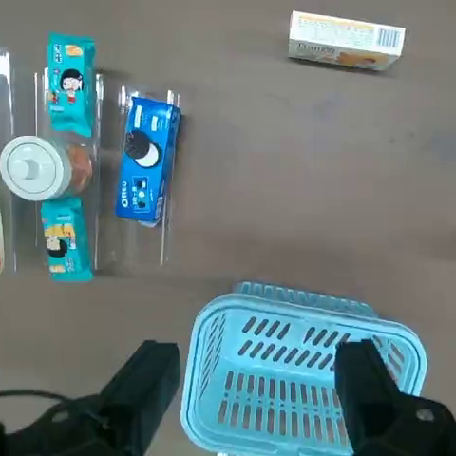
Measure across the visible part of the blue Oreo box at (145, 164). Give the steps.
Actual size ~ 17.4 cm
Edges: (137, 220), (156, 101)
Size in pixels = sqrt((156 - 137)**2 + (220 - 101)**2) = 121 px
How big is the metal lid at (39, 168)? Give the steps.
Actual size ~ 8.3 cm
Edges: (0, 168), (70, 168)
Size in pixels = 70 - 0 = 70 px
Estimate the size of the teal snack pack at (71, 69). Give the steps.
Actual size ~ 11.7 cm
Edges: (71, 36), (71, 130)
Size in pixels = 130 - 36 = 94 px
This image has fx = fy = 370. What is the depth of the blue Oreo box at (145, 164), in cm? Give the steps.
Depth = focal length * actual size / size in pixels = 370 * 17.4 / 121 = 53.2 cm
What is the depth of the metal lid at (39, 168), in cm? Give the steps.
Depth = focal length * actual size / size in pixels = 370 * 8.3 / 70 = 43.9 cm
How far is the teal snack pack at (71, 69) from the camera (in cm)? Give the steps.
Depth = focal length * actual size / size in pixels = 370 * 11.7 / 94 = 46.1 cm
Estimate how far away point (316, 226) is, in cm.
63.8
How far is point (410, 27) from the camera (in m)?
0.579
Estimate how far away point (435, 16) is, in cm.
57.7
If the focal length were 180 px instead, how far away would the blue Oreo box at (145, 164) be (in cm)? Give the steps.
Depth = focal length * actual size / size in pixels = 180 * 17.4 / 121 = 25.9 cm
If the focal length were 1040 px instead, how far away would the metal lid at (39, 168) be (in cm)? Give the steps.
Depth = focal length * actual size / size in pixels = 1040 * 8.3 / 70 = 123.3 cm
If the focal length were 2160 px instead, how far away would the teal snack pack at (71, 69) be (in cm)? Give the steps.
Depth = focal length * actual size / size in pixels = 2160 * 11.7 / 94 = 268.9 cm
